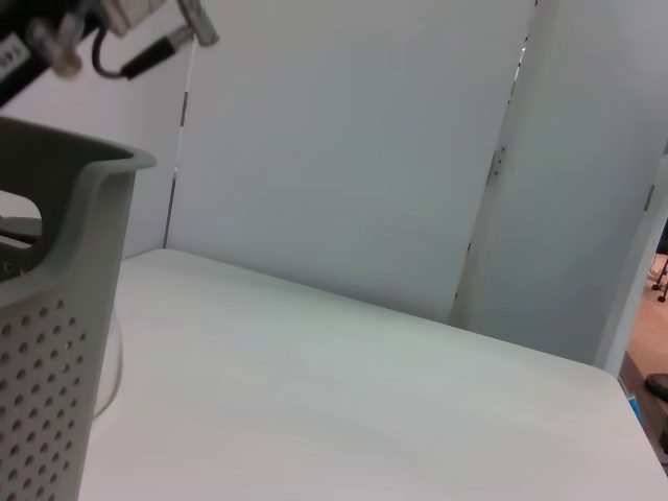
If I drew a straight line from the surface at column 144, row 177 to the surface at column 200, row 175, how long would it be? (Unit: inches) No need to be exact. about 4 inches
If I drew a straight line from the surface at column 583, row 458 to the surface at column 585, row 415, how long would it be? (Unit: inches) No need to be exact. about 4 inches
If I drew a straight line from the surface at column 507, row 312 to the surface at column 545, row 132, how long would it be? (Unit: inches) No need to be exact. about 9 inches
What's the depth of the surface at column 583, row 458 in this frame? (Unit: inches) No need to be exact. about 21 inches
Can you tell me which is farther away, the surface at column 585, row 415 or the surface at column 211, row 233? the surface at column 211, row 233
Is the surface at column 545, row 132 at less than 80 inches from the camera? yes
